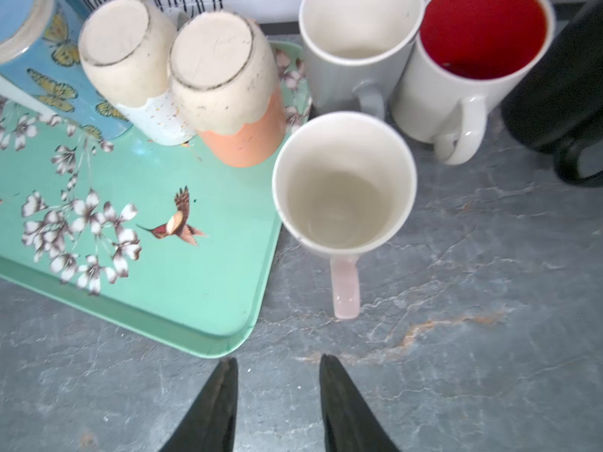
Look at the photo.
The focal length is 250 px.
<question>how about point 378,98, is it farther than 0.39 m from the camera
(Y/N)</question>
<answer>N</answer>
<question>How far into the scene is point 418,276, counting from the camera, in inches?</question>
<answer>9.1 in from the camera.</answer>
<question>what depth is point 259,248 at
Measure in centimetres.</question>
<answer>Point 259,248 sits about 24.5 cm away.</answer>
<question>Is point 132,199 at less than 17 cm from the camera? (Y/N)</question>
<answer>N</answer>
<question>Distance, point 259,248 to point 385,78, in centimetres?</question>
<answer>Around 16.5 cm.</answer>
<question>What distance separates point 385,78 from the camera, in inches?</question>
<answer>It's about 6.9 in away.</answer>
